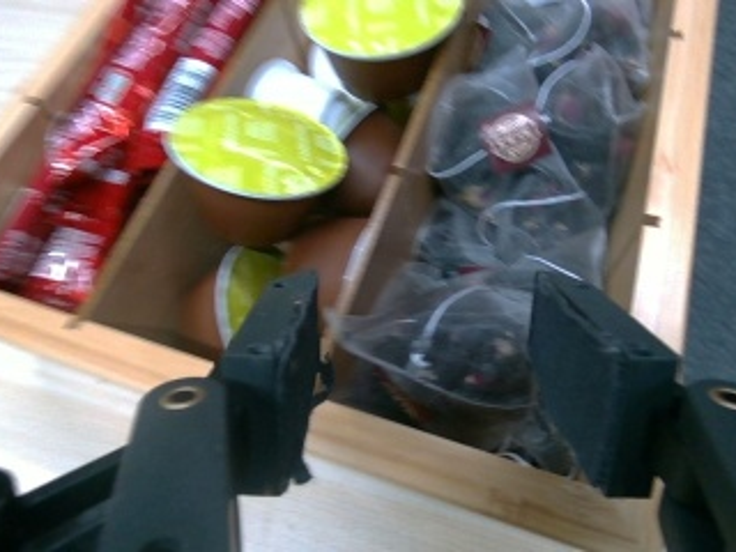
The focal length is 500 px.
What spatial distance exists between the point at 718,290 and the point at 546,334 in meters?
0.910

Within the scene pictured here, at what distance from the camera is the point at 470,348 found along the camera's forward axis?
0.414ft

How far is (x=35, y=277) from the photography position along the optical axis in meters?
0.183

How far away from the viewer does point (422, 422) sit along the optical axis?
5.08 inches

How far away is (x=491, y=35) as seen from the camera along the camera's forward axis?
17.8 cm

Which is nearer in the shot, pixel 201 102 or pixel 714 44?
pixel 201 102

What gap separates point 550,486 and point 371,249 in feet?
0.235

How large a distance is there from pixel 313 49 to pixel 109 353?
0.143m

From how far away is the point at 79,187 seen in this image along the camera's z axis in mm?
177

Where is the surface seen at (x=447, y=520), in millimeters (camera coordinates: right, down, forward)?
(27, 84, 170)

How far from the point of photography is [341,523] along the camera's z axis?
0.174 meters

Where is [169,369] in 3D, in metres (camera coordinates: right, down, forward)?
(-0.050, 0.024, 0.128)

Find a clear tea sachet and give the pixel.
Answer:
(447, 334)

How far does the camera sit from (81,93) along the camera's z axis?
0.181 meters

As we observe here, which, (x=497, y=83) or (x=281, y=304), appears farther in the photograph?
(x=497, y=83)

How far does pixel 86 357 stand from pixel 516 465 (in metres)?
0.111

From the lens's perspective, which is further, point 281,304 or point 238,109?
point 238,109

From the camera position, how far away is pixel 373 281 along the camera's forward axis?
0.477ft
